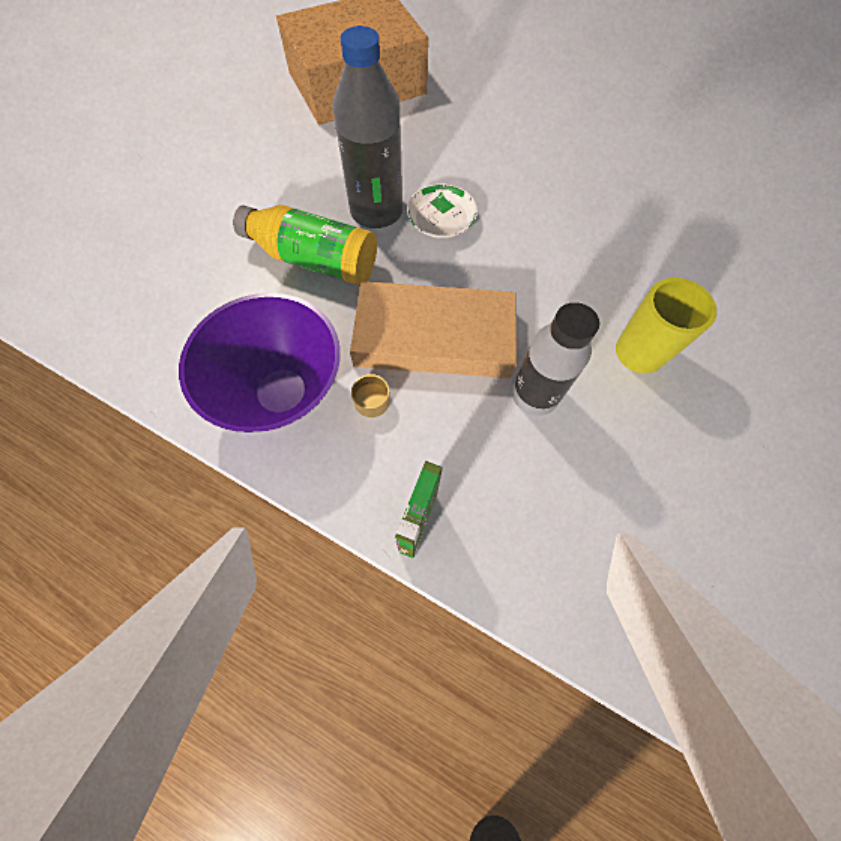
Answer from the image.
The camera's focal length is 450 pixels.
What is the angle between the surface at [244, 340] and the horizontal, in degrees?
56 degrees.
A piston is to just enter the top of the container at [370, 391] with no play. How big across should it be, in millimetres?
30 millimeters.
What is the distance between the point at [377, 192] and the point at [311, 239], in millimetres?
87 millimeters.
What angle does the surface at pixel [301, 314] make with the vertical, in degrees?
27 degrees.
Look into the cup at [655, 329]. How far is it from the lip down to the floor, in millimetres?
67 millimeters.
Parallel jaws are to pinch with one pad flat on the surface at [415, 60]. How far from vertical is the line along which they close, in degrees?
90 degrees.
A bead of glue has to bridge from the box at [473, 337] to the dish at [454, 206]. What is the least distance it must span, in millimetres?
75 millimeters.
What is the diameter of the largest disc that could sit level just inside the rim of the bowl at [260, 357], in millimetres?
117 millimeters.
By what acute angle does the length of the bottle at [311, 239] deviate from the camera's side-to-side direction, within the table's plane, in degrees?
21 degrees.
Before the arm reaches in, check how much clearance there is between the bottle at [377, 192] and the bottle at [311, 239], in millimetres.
36 millimeters.
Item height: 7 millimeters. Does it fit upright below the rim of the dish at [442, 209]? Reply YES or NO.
YES.
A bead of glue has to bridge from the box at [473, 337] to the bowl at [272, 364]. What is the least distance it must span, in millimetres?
22 millimeters.
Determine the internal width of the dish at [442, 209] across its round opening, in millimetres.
73 millimeters.
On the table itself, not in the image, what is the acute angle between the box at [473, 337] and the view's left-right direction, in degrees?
4 degrees.
